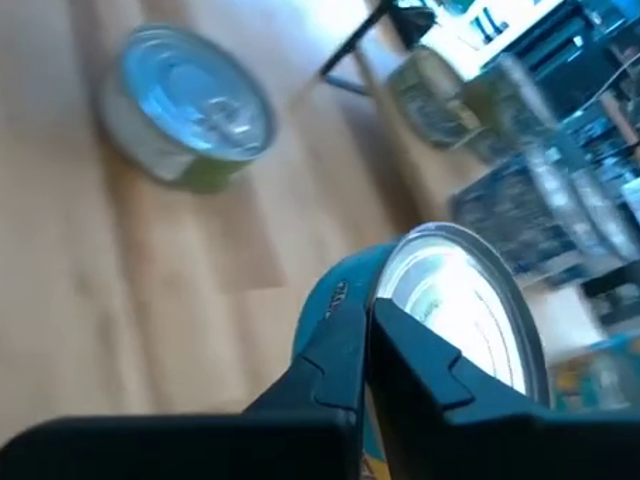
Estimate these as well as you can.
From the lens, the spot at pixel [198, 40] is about 9.8 inches away.
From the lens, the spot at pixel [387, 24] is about 22.8 inches away.
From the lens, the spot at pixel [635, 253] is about 14.4 inches away.
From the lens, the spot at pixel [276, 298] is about 9.6 inches away.
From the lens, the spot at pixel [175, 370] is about 7.5 inches away.
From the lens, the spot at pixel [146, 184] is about 8.8 inches away.
